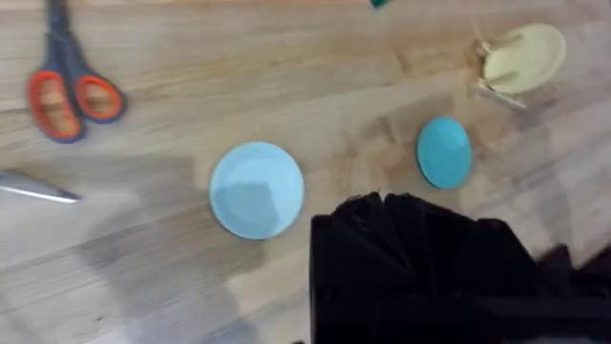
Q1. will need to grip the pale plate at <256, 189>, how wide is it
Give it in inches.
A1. roughly 4.6 in

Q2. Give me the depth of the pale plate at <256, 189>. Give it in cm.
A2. roughly 41.2 cm

